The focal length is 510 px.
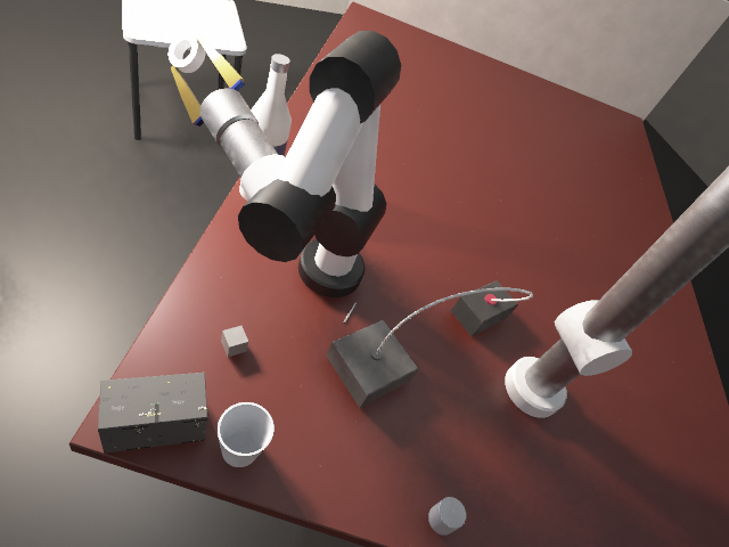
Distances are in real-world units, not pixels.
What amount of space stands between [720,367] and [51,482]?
2.608m

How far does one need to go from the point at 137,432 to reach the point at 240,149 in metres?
0.394

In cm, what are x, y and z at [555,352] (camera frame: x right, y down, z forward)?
(31.6, 13.1, 84.8)

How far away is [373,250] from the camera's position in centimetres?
106.3

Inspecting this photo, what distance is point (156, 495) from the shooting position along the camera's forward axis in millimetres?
1359

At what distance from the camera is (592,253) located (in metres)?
1.272

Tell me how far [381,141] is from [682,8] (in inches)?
43.76

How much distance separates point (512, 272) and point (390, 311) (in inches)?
13.17

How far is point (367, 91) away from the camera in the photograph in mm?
658

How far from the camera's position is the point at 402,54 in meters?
1.653

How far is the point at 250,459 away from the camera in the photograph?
2.258 ft

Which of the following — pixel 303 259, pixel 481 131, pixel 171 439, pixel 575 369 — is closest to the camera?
pixel 171 439

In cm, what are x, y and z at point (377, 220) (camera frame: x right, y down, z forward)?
(2.2, -9.0, 87.2)

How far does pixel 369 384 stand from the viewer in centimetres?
80.8

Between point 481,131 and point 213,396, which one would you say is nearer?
point 213,396

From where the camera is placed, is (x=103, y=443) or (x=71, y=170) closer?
(x=103, y=443)

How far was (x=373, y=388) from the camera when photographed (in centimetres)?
80.6
